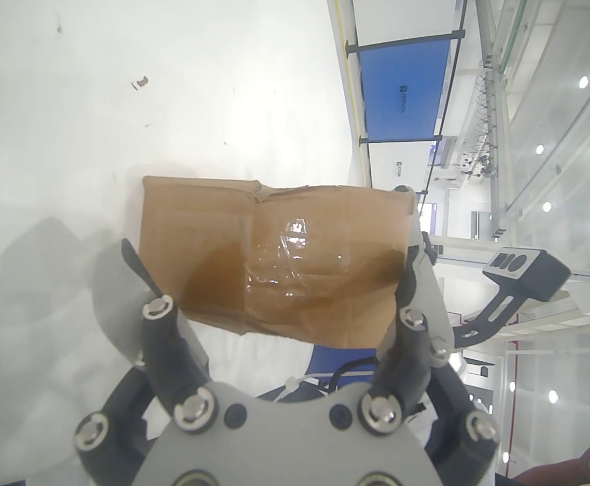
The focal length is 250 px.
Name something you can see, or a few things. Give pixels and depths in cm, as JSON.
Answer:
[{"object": "carton", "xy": [203, 231], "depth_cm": 12.1}]

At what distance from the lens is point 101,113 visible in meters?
0.117

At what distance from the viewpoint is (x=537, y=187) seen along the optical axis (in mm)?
5060

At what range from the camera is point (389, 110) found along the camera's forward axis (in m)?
3.355

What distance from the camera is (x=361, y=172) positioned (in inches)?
177.23

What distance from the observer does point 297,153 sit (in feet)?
1.141

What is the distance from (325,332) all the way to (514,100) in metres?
8.119

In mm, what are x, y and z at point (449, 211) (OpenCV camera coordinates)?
(3997, -818, 6401)

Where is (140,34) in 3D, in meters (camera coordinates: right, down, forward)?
(-0.086, -0.116, 0.129)

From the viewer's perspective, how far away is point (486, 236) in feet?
20.001

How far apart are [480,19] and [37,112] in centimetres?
679.0

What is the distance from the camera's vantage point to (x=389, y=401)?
6.1 cm

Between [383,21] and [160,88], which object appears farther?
[383,21]

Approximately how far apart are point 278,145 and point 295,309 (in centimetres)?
22.8

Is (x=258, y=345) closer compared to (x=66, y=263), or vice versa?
(x=66, y=263)

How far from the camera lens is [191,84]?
167 millimetres

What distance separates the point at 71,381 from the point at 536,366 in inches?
329.20

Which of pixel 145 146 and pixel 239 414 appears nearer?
pixel 239 414
